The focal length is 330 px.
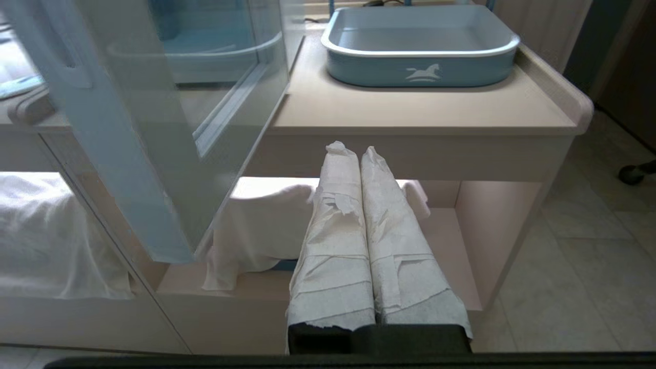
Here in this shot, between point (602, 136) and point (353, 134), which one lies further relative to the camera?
point (602, 136)

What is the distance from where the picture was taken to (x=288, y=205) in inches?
30.34

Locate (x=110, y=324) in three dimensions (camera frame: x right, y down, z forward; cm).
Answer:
(-66.1, 42.1, 100.1)

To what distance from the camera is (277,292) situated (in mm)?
850

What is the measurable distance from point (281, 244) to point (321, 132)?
1.364 feet

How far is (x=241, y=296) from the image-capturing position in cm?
84.9

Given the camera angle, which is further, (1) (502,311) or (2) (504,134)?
(1) (502,311)

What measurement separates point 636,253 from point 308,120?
5.477ft

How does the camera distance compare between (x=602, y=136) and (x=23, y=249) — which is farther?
(x=602, y=136)

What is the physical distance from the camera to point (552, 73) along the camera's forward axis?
0.529 m

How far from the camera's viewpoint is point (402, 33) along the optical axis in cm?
79.4

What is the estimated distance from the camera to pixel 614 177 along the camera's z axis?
67.73 inches

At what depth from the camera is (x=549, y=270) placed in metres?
1.353

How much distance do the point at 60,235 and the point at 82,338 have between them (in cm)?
44.5

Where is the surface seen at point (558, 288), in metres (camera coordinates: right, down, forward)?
(0.913, 0.407, 1.300)

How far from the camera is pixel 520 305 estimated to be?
49.48 inches

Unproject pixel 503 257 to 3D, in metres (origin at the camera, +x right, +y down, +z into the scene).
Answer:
(0.367, 0.148, 0.690)

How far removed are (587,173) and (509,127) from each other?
170.4 cm

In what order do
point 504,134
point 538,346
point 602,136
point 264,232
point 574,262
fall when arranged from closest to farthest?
point 504,134 < point 264,232 < point 538,346 < point 574,262 < point 602,136

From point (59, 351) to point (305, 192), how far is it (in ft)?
3.649

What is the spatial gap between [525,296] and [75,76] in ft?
4.942

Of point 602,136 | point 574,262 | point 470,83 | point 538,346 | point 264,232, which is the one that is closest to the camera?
point 470,83

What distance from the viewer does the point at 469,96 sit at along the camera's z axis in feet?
1.772
